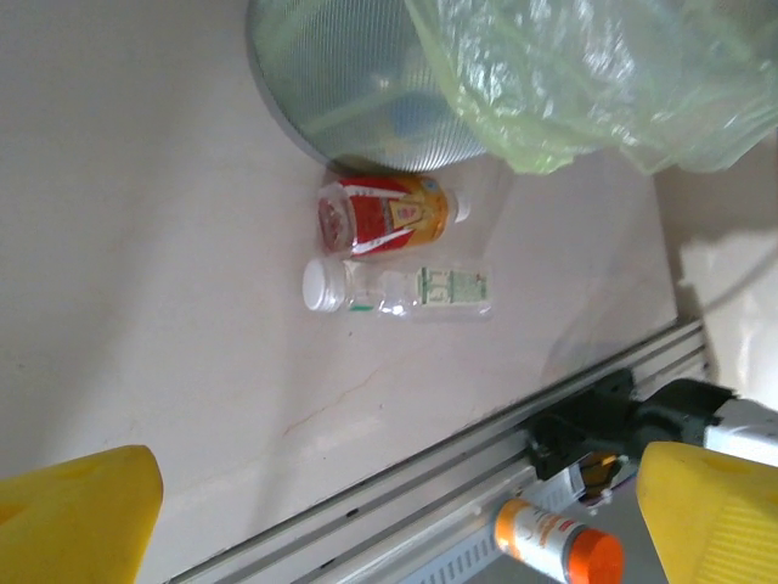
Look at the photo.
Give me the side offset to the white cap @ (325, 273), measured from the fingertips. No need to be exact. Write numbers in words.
Left: two inches.
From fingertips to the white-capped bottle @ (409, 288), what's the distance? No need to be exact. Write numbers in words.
Eleven inches.
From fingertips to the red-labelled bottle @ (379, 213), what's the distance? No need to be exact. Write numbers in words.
Eleven inches.
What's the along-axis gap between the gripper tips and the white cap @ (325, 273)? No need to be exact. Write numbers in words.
Ten inches.
